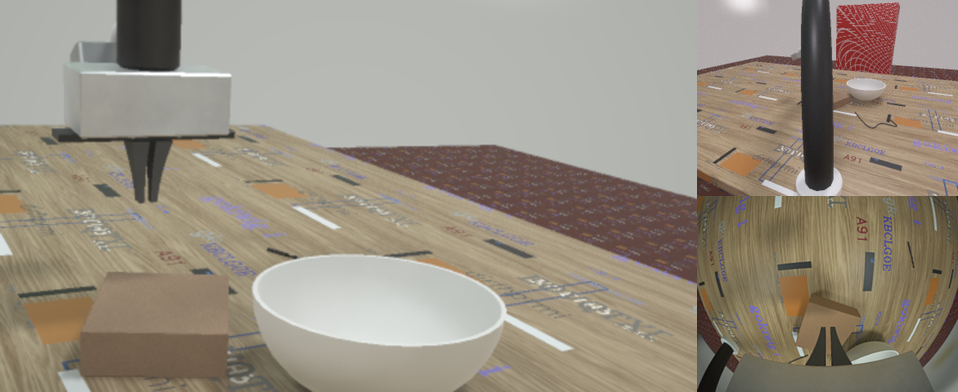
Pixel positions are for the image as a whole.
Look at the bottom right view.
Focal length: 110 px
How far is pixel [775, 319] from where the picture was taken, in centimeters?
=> 20.7 cm or so.
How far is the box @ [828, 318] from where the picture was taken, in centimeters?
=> 16.8 cm or so.
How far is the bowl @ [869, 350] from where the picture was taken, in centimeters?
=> 17.7 cm or so.
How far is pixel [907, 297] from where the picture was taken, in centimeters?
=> 19.4 cm or so.
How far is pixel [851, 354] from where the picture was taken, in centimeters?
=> 19.5 cm or so.
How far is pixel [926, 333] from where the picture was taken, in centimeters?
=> 26.5 cm or so.
